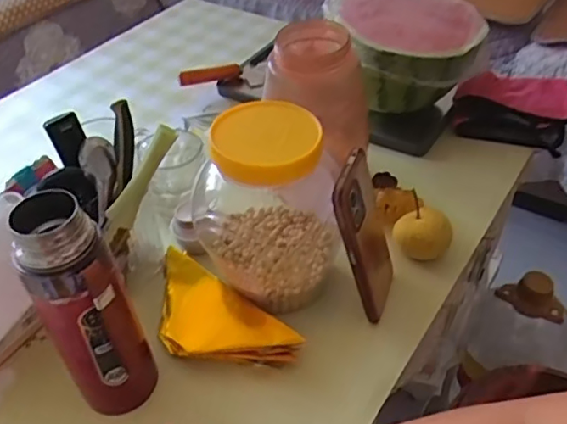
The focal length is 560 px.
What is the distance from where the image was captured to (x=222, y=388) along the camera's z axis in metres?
0.511

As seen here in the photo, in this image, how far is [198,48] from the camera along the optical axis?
3.255 ft

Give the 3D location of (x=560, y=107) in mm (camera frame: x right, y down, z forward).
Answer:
(376, -142, 763)

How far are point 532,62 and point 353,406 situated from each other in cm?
87.8

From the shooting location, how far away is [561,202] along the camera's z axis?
1274 millimetres

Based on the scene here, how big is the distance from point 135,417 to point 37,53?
1133mm

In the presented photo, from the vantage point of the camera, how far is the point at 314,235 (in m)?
0.579

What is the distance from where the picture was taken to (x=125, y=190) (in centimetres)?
55.3

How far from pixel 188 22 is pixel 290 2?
406mm

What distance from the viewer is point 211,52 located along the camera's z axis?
1003 mm

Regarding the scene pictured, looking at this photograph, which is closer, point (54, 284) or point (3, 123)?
point (54, 284)

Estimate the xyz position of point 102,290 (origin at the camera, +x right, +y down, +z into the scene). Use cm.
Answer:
(-12.8, 5.5, 39.6)

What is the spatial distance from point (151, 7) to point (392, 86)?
1.124 meters

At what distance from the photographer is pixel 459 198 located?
0.745m

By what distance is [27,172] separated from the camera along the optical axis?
615 millimetres

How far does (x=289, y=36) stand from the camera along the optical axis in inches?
23.49

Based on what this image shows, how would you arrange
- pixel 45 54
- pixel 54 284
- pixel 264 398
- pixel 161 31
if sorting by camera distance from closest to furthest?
pixel 54 284 < pixel 264 398 < pixel 161 31 < pixel 45 54

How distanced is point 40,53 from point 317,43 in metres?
1.025

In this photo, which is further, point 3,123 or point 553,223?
point 553,223

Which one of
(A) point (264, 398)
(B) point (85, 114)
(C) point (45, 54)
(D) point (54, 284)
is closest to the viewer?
(D) point (54, 284)

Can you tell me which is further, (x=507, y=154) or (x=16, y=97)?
(x=16, y=97)

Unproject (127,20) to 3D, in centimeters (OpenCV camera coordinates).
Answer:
(-43.0, -52.8, 155.1)

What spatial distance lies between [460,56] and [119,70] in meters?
0.575
